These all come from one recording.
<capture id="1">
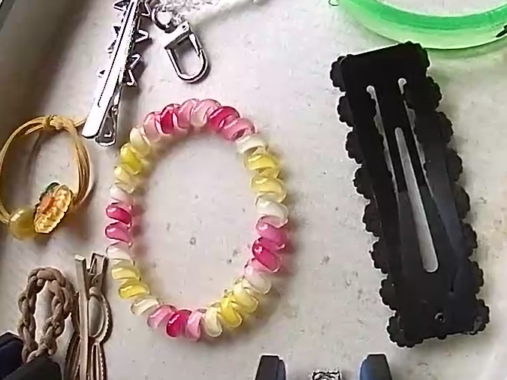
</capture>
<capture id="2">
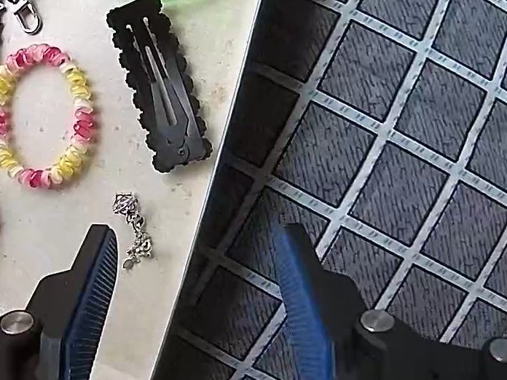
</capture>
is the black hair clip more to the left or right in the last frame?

Left.

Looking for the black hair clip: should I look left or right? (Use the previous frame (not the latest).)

Right.

